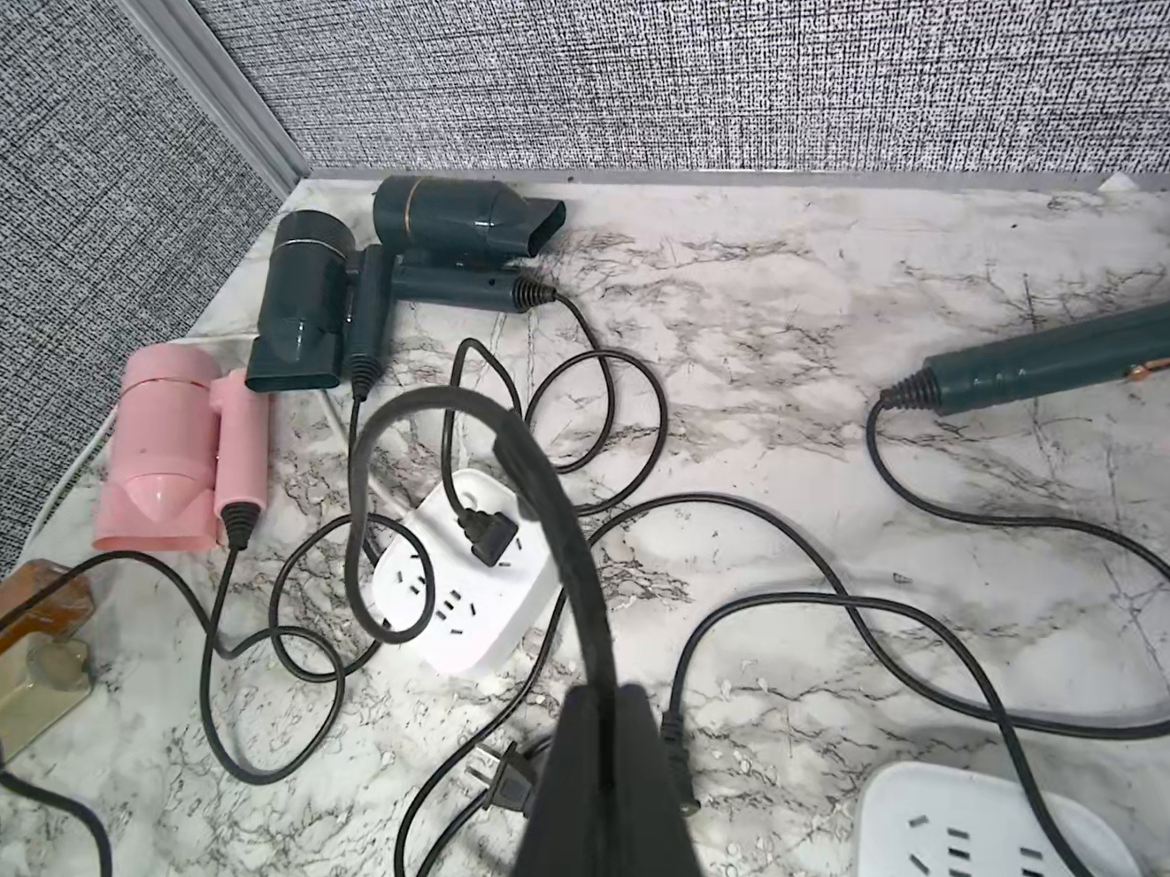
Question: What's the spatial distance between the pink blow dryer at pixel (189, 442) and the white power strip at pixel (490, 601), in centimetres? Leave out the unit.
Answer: 28.3

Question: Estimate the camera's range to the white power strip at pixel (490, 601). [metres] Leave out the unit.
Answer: 0.342

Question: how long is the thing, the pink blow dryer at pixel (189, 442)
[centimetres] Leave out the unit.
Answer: 15.3

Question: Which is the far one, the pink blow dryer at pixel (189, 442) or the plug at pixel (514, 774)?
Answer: pink blow dryer

